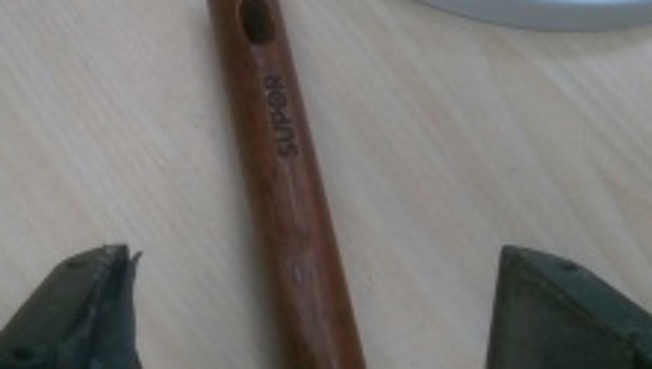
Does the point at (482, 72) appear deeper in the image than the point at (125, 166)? yes
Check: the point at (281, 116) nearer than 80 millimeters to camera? no
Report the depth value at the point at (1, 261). 143 millimeters
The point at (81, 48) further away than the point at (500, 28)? no
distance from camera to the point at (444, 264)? 163 millimeters
